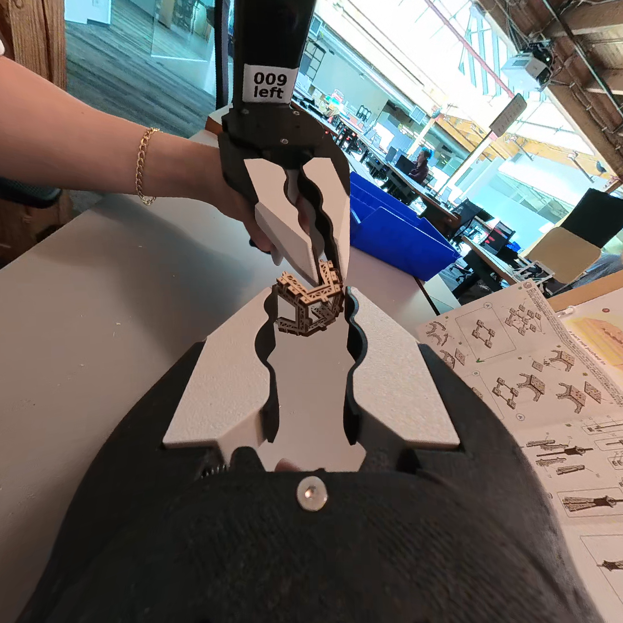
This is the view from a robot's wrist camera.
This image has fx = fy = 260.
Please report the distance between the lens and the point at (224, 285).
28.1 centimeters, roughly.

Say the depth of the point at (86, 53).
Close to 262.2 centimeters.

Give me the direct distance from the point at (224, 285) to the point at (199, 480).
About 24.8 centimeters apart.

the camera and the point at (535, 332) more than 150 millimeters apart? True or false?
True.

